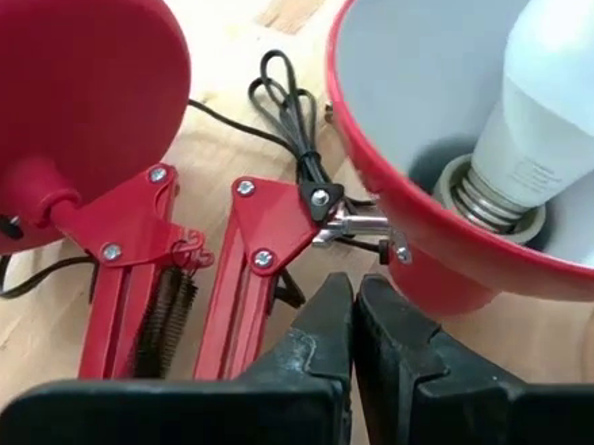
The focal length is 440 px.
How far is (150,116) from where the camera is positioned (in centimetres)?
23.3

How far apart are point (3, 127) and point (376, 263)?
0.181 meters

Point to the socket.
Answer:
[481,195]

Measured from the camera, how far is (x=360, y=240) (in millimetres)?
243

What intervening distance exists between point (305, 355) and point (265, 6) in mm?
367

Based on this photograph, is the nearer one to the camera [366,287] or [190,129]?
[366,287]

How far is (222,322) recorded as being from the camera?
16.5 centimetres

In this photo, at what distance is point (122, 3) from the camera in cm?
17.8

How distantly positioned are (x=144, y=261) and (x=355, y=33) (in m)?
0.119

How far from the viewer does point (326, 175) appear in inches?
10.51

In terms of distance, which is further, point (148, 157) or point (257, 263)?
point (148, 157)

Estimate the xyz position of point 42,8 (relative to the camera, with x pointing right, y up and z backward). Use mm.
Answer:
(-90, 76, -157)

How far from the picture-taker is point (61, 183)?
0.195 m

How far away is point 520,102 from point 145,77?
16.6 cm

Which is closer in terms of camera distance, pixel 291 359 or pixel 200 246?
pixel 291 359

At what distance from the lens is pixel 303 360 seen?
6.4cm

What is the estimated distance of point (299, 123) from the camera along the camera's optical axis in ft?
0.944

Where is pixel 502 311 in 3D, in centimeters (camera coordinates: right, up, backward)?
(10.4, -4.5, -21.8)
